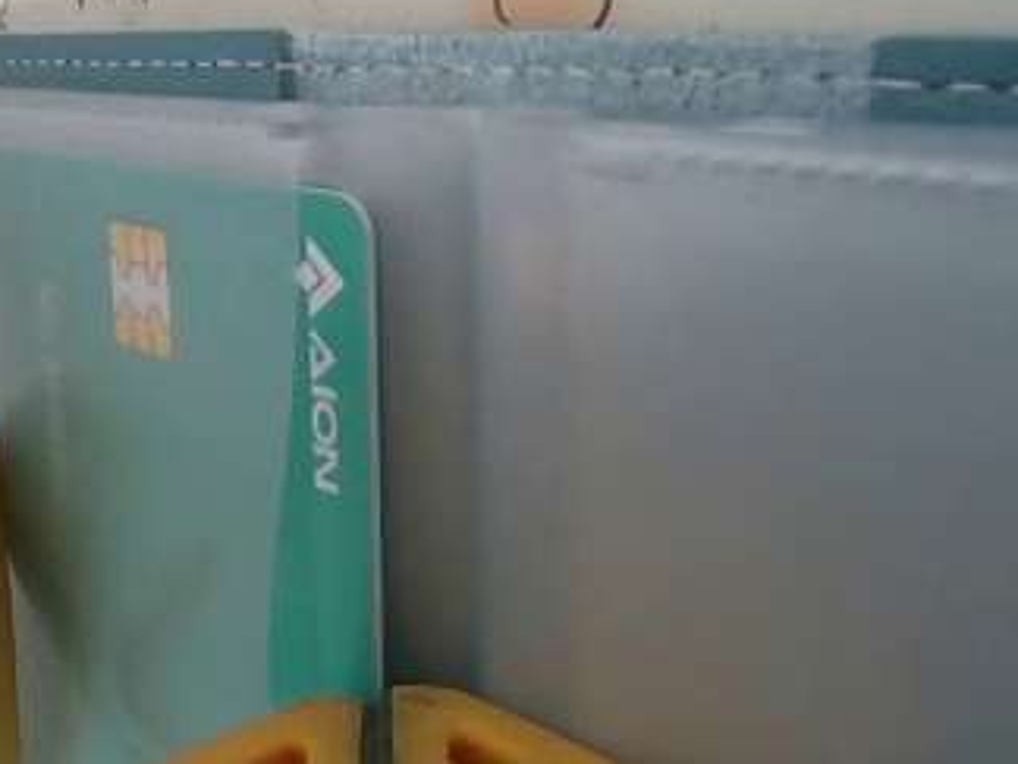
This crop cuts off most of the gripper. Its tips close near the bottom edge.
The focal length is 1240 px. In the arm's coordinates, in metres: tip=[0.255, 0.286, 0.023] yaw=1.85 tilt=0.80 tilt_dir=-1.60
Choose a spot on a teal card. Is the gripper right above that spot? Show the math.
Teal card: pixel (186, 470)
Where the gripper would land: (417, 736)
Gap right in the picture ~ -0.023 m
Gap up in the picture ~ 0.017 m
Picture right, in the arm's axes = (cos(yaw), sin(yaw)) = (cos(1.85), sin(1.85)) = (-0.276, 0.961)
Picture up, in the arm's axes = (-sin(yaw), cos(yaw)) = (-0.961, -0.276)
Move = gap right * picture right + gap up * picture up = -0.023 * (-0.276, 0.961) + 0.017 * (-0.961, -0.276) = (-0.010, -0.027) m
New position = tip + move = (0.255, 0.286) + (-0.010, -0.027) = (0.245, 0.259) m
Distance to move = sqrt((-0.010)**2 + (-0.027)**2) = 0.029 m
Lined up (within 0.02 m)? 0.029 >= 0.02, so no
